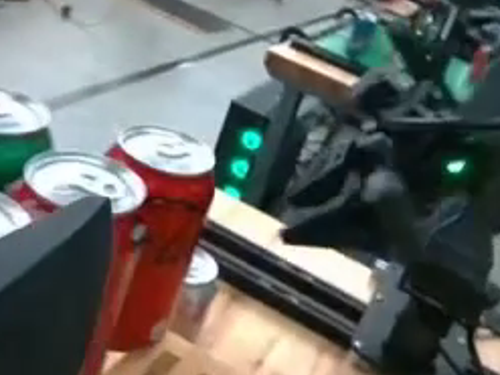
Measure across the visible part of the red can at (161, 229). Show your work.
Physical size ≈ 12.4 cm
Endpoints: (161, 128), (161, 335)
Size in pixels = 335 - 128 = 207 px
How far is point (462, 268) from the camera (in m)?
0.648
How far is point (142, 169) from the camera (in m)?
0.335
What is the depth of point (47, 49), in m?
3.380
